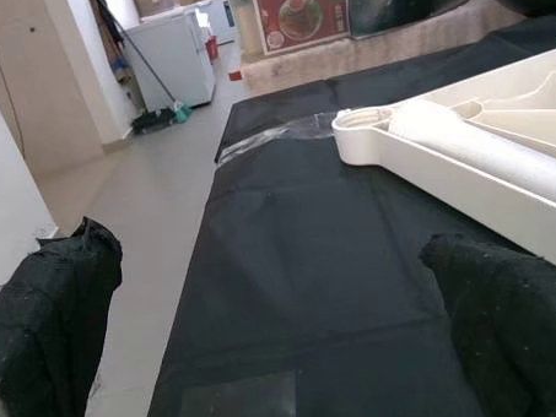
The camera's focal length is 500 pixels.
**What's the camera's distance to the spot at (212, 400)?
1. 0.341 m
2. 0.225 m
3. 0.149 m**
2

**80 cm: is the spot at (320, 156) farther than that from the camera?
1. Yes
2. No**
2

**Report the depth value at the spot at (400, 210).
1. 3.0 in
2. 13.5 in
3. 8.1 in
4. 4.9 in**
2

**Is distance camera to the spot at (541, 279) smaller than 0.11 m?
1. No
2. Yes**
2

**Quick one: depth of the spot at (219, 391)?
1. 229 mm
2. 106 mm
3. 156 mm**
1

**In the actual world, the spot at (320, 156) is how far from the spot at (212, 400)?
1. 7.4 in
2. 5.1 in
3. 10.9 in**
3

